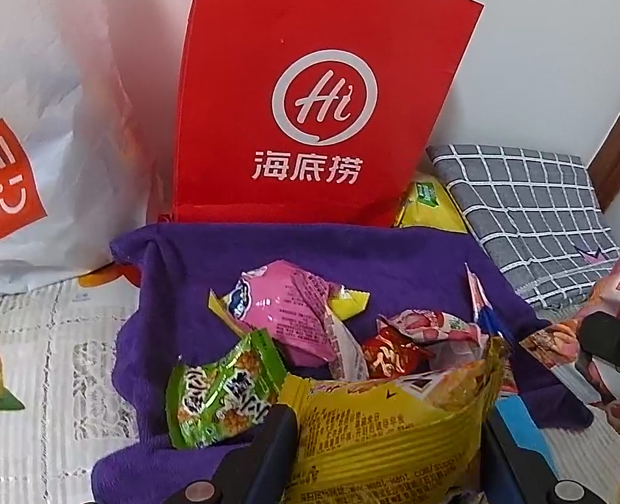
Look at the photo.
Find the distance between point (114, 236) and the camera.
[A] 18 cm
[B] 31 cm
B
What's the 3D distance point (335, 447) to point (142, 251)?
[A] 8 cm
[B] 14 cm
[C] 50 cm
[D] 27 cm
D
What's the depth to point (142, 251)?
[A] 15 cm
[B] 31 cm
B
Which of point (335, 447) or point (329, 295) is the shorter distance from the camera?
[A] point (335, 447)
[B] point (329, 295)
A
Let me know how far beyond point (159, 310) point (305, 212) sits along the viewing direction.
[A] 1 cm
[B] 10 cm
[C] 3 cm
[D] 5 cm
B
What's the range from the camera to point (521, 236)?
[A] 43 cm
[B] 25 cm
A
Say how far point (159, 310) is from point (114, 236).
[A] 1 cm
[B] 9 cm
[C] 4 cm
[D] 2 cm
B
So how far is point (521, 236) from point (305, 212)?
[A] 44 cm
[B] 72 cm
[C] 26 cm
[D] 120 cm
C
